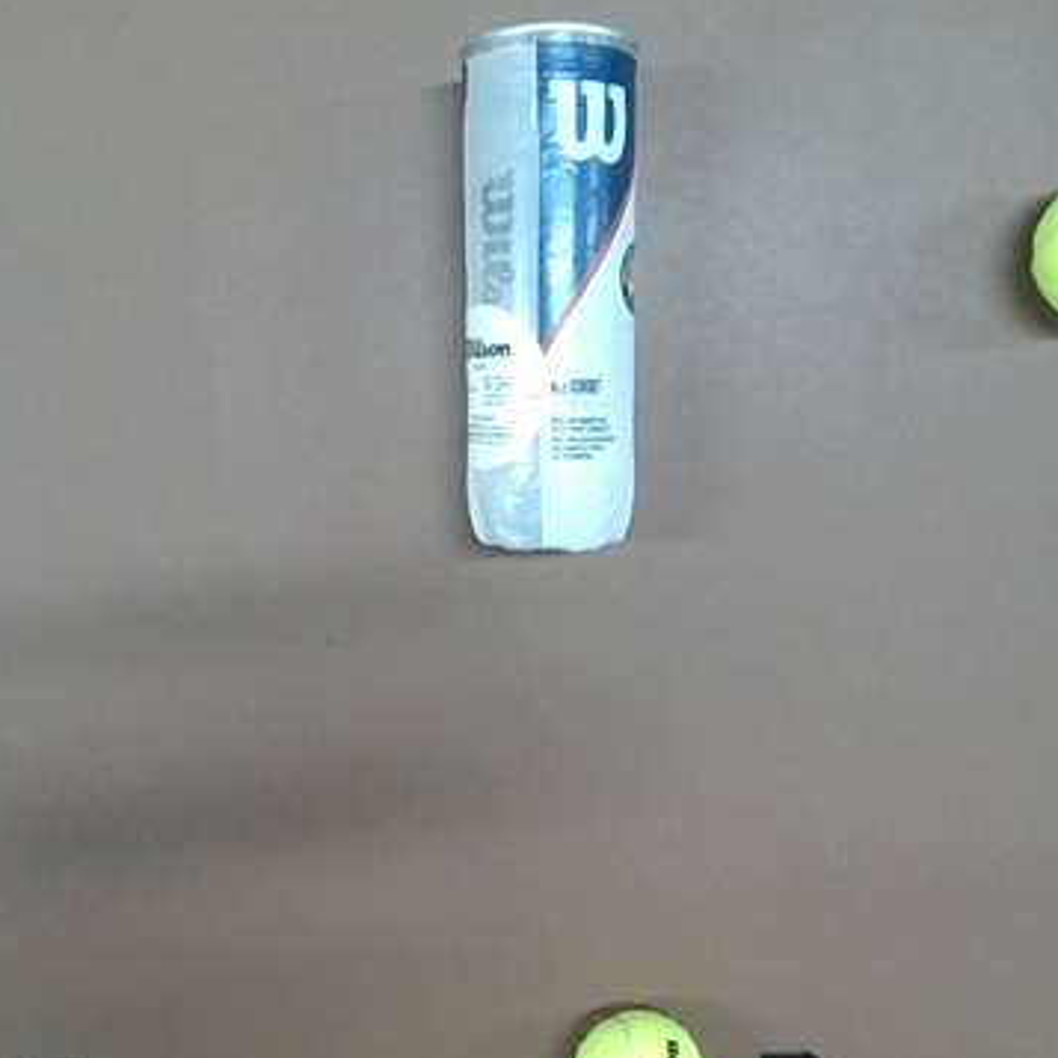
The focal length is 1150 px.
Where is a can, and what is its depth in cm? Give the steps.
Position in the image: (546, 87)
Endpoints: (549, 25), (549, 549)
Size in the image = 549 − 25 = 524 px
Real size ≈ 20.7 cm
Depth = focal length × real size / size in the image = 1150 × 20.7 / 524 = 45.4 cm
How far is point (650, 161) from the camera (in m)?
0.52
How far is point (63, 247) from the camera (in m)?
0.53
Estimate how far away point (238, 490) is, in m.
0.56
